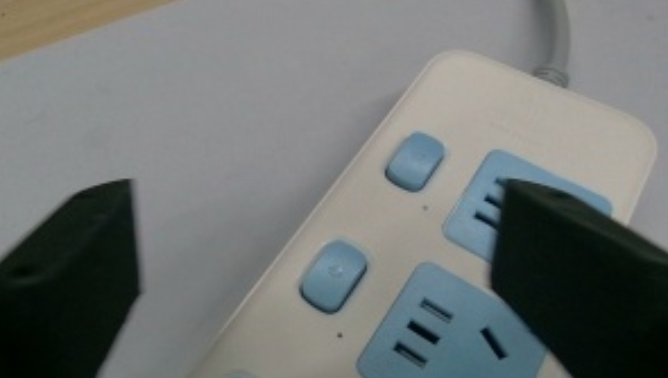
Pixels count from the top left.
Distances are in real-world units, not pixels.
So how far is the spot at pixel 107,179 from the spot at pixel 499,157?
0.132 m.
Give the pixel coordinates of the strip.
483,102
